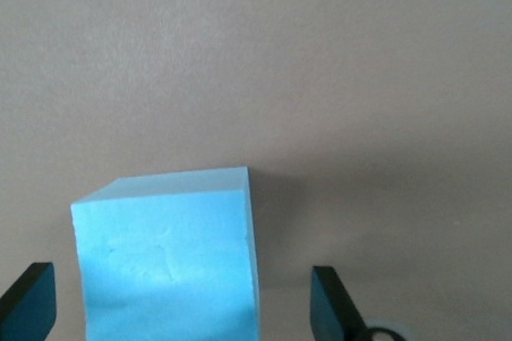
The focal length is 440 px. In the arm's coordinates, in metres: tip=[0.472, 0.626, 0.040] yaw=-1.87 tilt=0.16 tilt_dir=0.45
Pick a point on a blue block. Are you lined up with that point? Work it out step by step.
Blue block: pixel (169, 283)
Going straight down, the gripper lands at: (186, 274)
Gap right in the image ≈ -0.003 m
Gap up in the image ≈ 0.003 m
Image right, in the arm's axes = (cos(yaw), sin(yaw)) = (cos(-1.87), sin(-1.87)) = (-0.295, -0.956)
Image up, in the arm's axes = (-sin(yaw), cos(yaw)) = (0.956, -0.295)
Move = gap right * image right + gap up * image up = -0.003 * (-0.295, -0.956) + 0.003 * (0.956, -0.295) = (0.004, 0.002) m
Goal = tip + move = (0.472, 0.626) + (0.004, 0.002) = (0.476, 0.628) m
Length of the move = sqrt(0.004^2 + 0.002^2) = 0.004 m
Lined up (within 0.02 m)? 0.004 < 0.02, so yes
